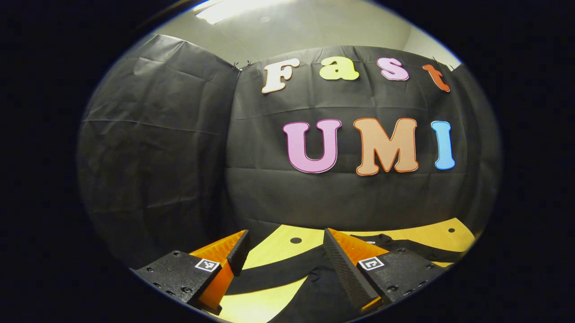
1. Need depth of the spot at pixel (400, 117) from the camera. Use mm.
501mm
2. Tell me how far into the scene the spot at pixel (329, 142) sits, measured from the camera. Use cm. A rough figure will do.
65cm
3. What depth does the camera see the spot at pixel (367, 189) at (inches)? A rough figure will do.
23in
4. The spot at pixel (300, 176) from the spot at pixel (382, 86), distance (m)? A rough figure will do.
0.73m
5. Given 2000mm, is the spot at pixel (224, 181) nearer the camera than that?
yes
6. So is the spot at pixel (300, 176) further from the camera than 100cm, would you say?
no
